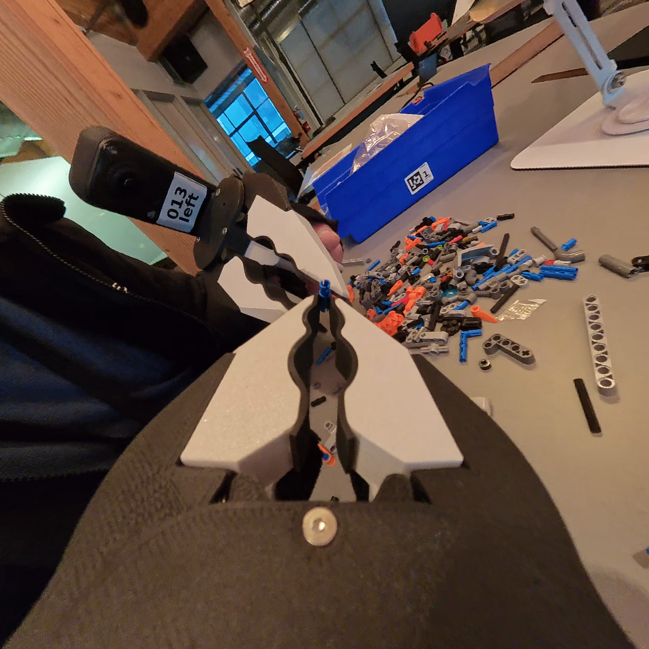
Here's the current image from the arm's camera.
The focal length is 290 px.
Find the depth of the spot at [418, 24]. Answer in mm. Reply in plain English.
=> About 4645 millimeters from the camera.
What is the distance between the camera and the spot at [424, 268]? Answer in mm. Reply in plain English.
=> Looks like 343 millimeters.
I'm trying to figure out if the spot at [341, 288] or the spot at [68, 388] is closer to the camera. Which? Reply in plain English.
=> The spot at [341, 288], by the look of it.
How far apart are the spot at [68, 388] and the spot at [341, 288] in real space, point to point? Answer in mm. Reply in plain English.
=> Close to 255 millimeters.
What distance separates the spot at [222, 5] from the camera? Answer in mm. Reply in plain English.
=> Depth: 3835 millimeters.
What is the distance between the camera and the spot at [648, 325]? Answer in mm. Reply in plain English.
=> It's 168 millimeters away.
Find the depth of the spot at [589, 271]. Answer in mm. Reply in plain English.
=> Depth: 213 millimeters.
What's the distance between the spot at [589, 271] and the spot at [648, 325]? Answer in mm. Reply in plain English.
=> ~61 millimeters
